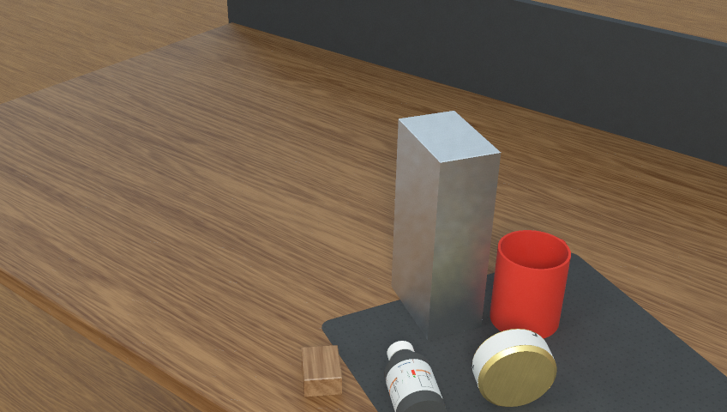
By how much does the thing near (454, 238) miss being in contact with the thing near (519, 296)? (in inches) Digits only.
0.7

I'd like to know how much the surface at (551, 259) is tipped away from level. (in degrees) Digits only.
90

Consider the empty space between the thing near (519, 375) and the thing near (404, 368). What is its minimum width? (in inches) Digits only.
1.6

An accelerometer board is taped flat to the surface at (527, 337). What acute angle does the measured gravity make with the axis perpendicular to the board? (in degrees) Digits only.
14

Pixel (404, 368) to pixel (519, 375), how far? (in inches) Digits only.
4.7

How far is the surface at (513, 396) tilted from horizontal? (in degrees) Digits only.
90

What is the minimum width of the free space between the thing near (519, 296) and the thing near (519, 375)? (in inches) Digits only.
3.0

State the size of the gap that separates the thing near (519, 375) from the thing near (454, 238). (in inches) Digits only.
3.6

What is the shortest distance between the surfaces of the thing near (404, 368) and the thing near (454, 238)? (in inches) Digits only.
2.0

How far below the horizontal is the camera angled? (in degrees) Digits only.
31

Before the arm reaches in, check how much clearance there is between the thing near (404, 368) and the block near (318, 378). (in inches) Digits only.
1.8

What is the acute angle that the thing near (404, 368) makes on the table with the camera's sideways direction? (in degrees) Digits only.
79

